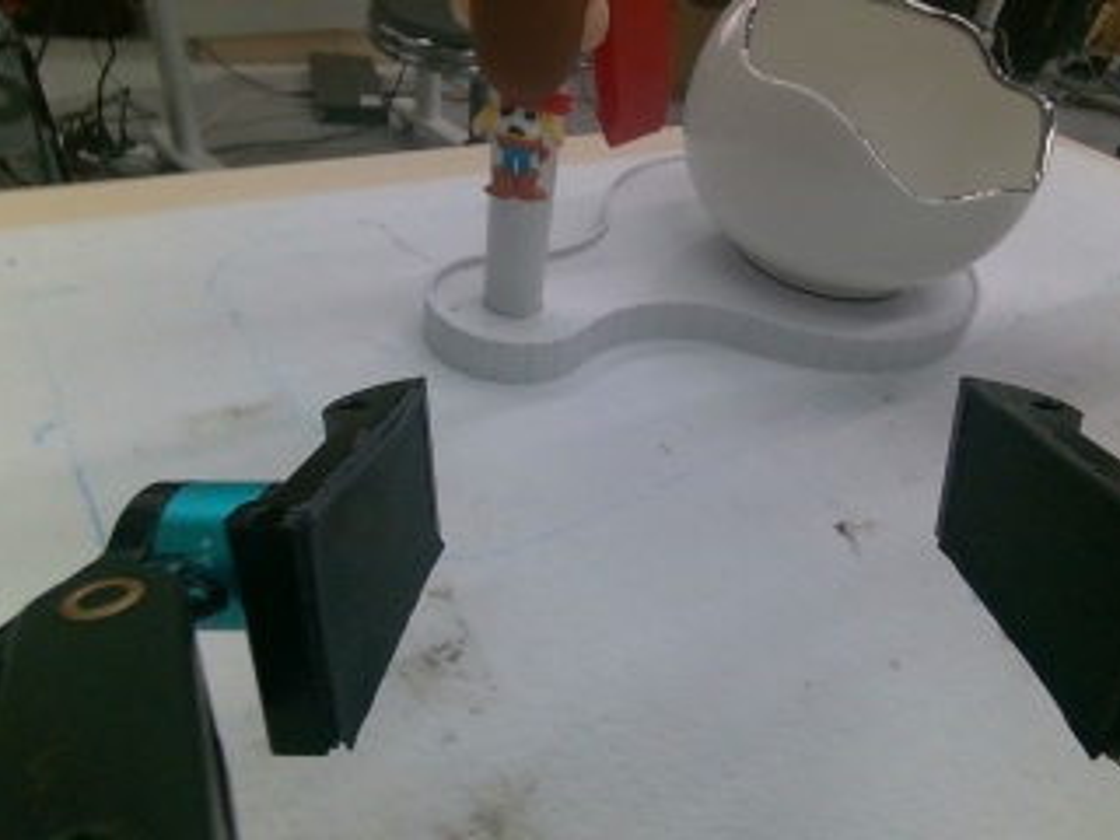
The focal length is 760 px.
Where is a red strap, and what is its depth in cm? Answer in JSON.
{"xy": [635, 75], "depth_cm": 21.5}
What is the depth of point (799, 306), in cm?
29.0
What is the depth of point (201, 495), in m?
0.078
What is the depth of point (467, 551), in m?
0.192
